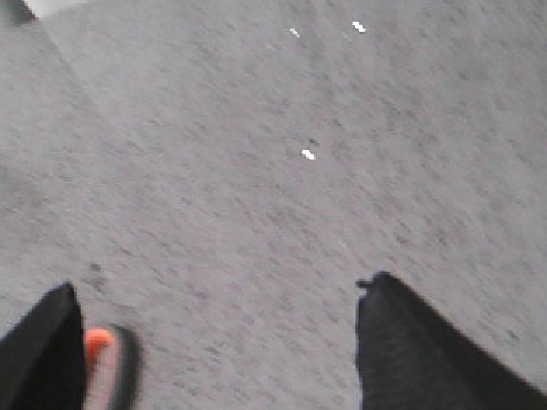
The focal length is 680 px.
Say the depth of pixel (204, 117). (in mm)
Approx. 412 millimetres.

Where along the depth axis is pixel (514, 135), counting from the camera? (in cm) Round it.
Approx. 32 centimetres.

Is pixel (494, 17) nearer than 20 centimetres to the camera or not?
No.

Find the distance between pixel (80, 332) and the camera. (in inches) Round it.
Approx. 4 inches.

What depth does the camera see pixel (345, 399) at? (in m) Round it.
Approx. 0.27 metres.

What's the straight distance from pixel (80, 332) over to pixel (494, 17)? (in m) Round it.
Approx. 0.33 metres.

